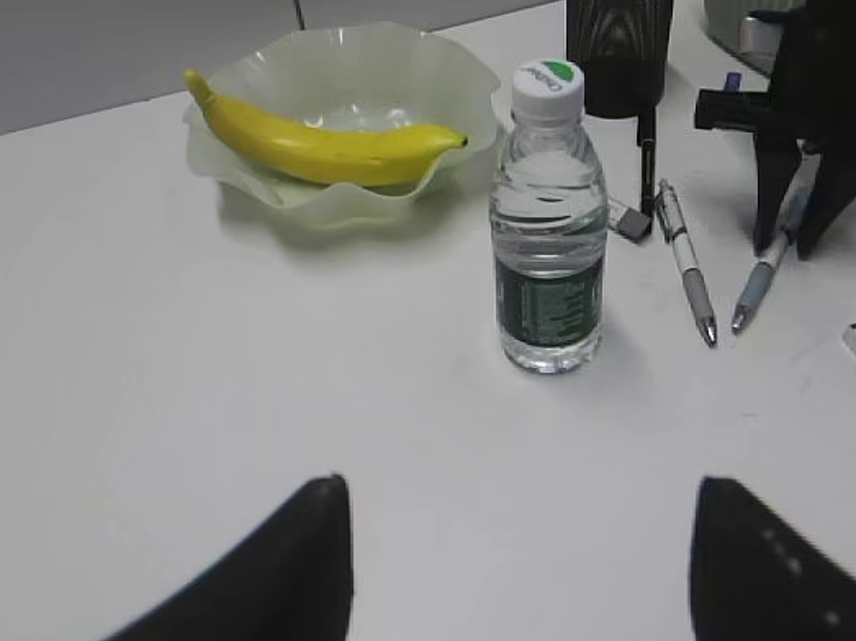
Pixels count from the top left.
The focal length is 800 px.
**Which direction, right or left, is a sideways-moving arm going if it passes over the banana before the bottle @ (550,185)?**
Right

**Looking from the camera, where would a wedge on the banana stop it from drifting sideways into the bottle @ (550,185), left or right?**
Right

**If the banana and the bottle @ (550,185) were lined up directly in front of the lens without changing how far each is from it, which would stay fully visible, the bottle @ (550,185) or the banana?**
The bottle

